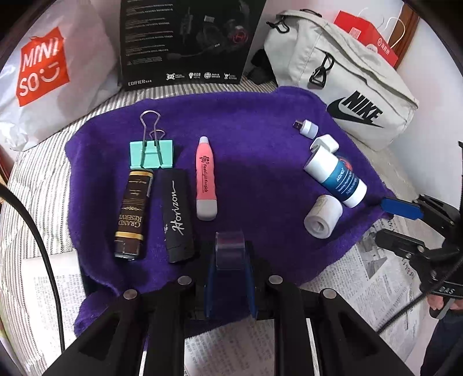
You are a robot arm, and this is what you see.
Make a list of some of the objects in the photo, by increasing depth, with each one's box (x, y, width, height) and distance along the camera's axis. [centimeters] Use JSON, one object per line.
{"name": "black Horizon box", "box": [159, 168, 37, 95], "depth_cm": 11.9}
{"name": "white paper roll", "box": [304, 195, 39, 44], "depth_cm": 13.7}
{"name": "teal binder clip", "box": [130, 110, 43, 59], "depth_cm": 14.7}
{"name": "white blue bottle", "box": [304, 145, 63, 63], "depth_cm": 16.3}
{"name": "purple towel", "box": [66, 87, 325, 248], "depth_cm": 16.7}

